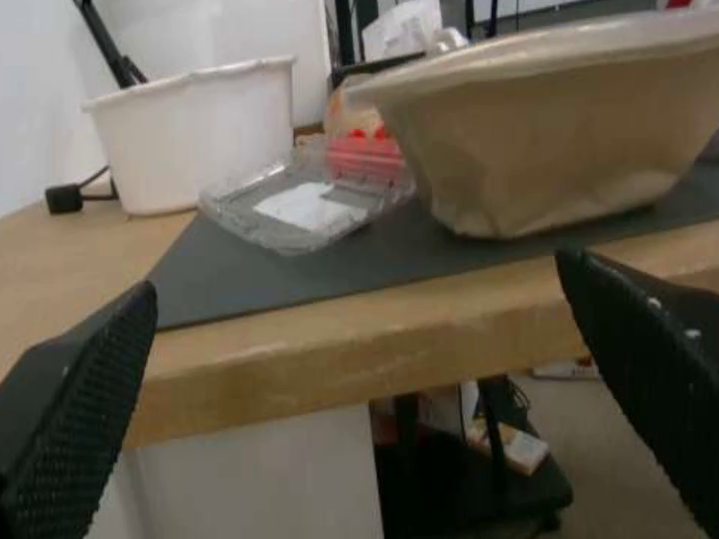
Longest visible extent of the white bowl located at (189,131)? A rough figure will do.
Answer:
7 in
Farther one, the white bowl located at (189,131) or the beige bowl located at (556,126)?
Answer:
The white bowl
